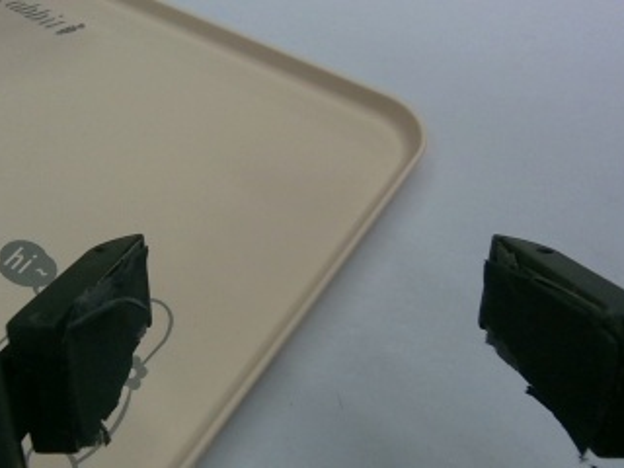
nearest to cam (the spot at [599, 400]|the spot at [320, 170])	spot at [599, 400]
sensor-to-tray near [158, 147] distance (mm)	222
larger camera distance the spot at [394, 390] or the spot at [180, 110]	spot at [180, 110]
